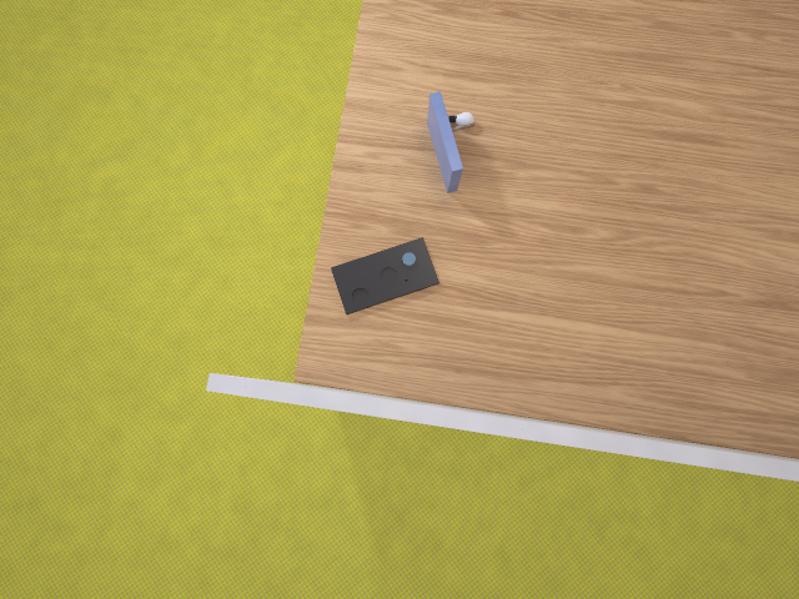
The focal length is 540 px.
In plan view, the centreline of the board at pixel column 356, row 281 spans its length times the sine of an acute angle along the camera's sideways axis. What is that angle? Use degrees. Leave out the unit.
72
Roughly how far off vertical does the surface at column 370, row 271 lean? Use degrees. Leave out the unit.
90
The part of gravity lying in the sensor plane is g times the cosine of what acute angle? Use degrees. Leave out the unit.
80
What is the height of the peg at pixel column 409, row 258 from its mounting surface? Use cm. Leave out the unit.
1.0
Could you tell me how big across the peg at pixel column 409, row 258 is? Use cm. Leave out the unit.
2.5
